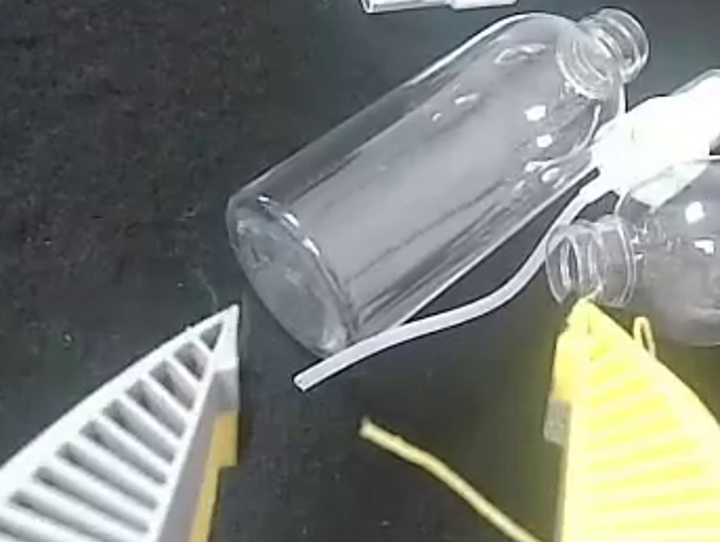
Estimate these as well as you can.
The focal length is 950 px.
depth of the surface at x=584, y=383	0.122 meters
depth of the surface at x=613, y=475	0.105 meters
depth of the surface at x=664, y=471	0.103 meters
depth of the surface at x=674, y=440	0.108 meters
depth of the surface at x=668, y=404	0.113 meters
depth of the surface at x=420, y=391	0.209 meters
